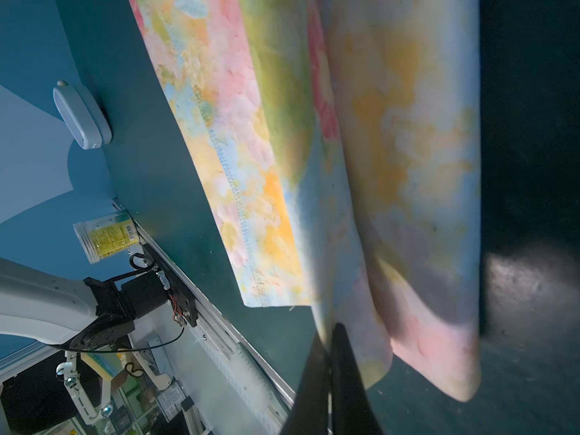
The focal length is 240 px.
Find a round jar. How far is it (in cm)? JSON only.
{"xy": [104, 239], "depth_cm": 49.3}
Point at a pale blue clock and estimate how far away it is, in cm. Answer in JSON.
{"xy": [81, 116], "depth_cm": 38.6}
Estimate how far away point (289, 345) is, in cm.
23.6
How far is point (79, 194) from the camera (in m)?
0.565
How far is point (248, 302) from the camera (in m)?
0.205
